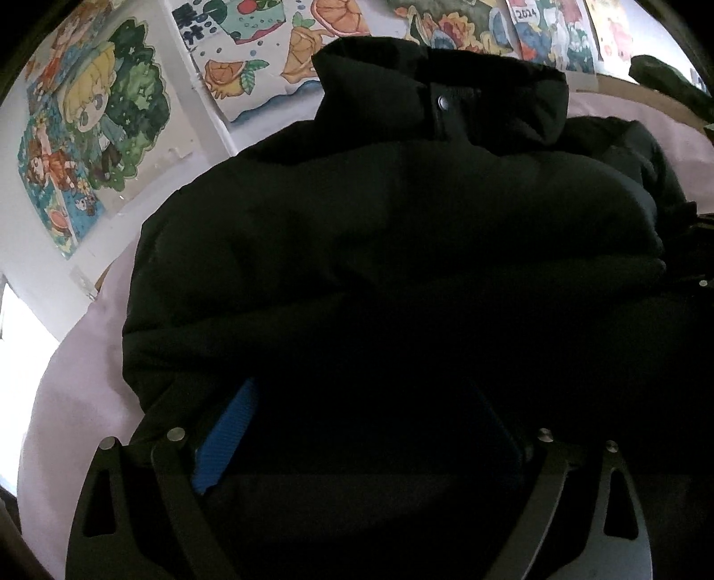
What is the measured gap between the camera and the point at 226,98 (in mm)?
293

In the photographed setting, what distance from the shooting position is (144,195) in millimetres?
362

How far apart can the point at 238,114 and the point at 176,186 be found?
17.0 centimetres

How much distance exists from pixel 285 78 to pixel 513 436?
459 millimetres

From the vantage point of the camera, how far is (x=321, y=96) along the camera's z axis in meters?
0.33

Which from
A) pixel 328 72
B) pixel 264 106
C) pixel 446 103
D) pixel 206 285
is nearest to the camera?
pixel 206 285

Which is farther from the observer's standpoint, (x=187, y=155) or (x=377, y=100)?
(x=187, y=155)

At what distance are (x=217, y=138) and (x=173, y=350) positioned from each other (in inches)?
15.45

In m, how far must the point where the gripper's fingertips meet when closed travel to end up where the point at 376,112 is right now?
0.16

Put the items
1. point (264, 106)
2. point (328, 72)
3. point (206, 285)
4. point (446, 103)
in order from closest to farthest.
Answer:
1. point (206, 285)
2. point (328, 72)
3. point (446, 103)
4. point (264, 106)

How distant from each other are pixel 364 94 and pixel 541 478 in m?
0.21

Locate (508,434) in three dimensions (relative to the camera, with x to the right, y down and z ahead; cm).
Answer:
(4.8, 4.3, 7.0)

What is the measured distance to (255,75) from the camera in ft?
0.91

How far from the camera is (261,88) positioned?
0.971ft

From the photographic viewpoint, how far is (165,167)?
0.34m

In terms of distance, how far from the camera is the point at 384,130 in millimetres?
158

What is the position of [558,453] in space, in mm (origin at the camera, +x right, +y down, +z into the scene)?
(62, 47, 57)

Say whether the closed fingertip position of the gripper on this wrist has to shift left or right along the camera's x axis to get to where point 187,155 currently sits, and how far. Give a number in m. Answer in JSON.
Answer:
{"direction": "left", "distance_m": 0.283}

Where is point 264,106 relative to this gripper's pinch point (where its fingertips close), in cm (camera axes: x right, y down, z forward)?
(-14.0, -32.7, 18.9)

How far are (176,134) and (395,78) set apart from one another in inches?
15.09

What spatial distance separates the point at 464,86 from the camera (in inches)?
6.27

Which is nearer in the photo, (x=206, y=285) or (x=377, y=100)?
(x=206, y=285)

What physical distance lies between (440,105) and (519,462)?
211mm

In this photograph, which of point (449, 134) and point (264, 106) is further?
point (264, 106)

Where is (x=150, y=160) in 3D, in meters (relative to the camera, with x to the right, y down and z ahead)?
(-0.359, -0.242, 0.325)

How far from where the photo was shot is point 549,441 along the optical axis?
0.06 meters
